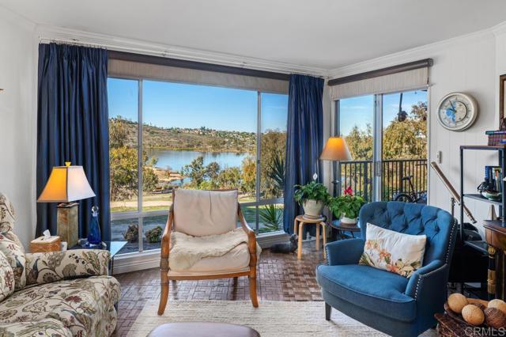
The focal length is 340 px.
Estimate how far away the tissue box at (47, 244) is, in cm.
244.0
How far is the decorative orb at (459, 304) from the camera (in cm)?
179.0
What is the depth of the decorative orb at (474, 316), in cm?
168.0
